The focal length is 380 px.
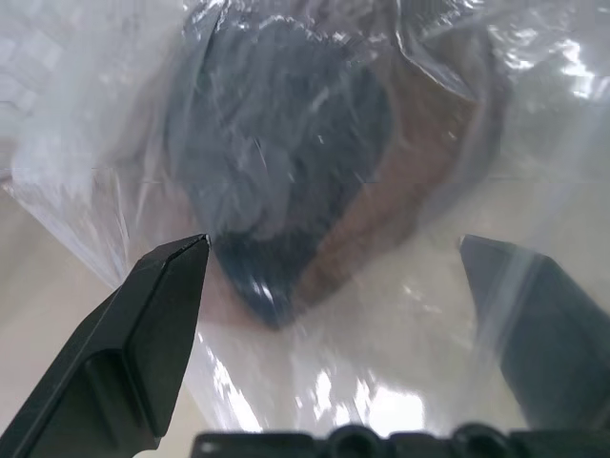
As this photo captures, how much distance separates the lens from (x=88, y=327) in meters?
0.066

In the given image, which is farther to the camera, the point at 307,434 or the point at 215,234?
the point at 215,234

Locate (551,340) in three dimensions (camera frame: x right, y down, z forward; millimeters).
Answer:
(49, 21, 73)

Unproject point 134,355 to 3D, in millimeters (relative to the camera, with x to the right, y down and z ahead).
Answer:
(-28, 21, 63)

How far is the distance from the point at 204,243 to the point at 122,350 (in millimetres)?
43

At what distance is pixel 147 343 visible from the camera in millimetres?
66

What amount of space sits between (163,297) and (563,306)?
0.253 feet

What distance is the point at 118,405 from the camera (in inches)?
2.50

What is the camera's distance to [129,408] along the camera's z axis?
0.066 metres

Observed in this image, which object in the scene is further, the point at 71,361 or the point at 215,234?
the point at 215,234

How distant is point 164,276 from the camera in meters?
0.075

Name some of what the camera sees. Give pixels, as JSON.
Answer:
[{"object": "bag", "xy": [315, 333]}, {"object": "cap", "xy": [296, 172]}]

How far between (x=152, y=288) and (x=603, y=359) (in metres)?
0.080

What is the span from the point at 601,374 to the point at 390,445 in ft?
0.123

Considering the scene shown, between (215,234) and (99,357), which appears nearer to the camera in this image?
(99,357)

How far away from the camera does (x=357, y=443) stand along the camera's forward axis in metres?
0.061

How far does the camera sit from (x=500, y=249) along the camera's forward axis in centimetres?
8.9

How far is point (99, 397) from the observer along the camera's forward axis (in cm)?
6.0
